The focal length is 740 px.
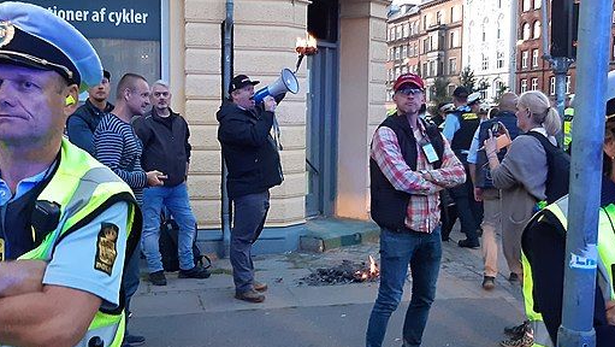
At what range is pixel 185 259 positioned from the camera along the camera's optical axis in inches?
301

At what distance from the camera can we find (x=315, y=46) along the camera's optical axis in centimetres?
977

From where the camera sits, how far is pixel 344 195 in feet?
35.1

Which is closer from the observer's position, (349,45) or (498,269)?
(498,269)

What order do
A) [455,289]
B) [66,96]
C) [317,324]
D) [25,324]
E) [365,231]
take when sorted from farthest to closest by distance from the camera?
[365,231] > [455,289] > [317,324] > [66,96] > [25,324]

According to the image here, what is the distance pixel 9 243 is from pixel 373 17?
29.9 ft

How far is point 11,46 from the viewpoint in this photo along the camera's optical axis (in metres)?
2.08

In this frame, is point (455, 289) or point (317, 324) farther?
point (455, 289)

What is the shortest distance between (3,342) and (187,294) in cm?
528

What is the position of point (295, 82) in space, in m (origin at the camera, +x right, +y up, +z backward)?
(-0.11, 0.82, -6.70)

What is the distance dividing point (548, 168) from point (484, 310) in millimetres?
1675

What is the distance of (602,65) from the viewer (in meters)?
1.70

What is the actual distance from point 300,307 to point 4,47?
16.4 ft

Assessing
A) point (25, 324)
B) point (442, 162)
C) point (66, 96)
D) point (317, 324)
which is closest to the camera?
point (25, 324)

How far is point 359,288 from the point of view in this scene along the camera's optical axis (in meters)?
7.44

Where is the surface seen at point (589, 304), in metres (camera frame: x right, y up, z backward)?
(0.66, -0.31, -1.77)

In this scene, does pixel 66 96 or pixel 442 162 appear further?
pixel 442 162

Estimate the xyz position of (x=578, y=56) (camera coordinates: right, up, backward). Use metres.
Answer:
(0.63, 0.27, -1.75)

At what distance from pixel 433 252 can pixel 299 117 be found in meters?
4.52

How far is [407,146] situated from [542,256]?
288 cm

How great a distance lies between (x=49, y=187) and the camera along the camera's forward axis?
6.68 feet

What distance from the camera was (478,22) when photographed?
79848 mm

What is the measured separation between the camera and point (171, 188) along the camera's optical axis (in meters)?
7.23
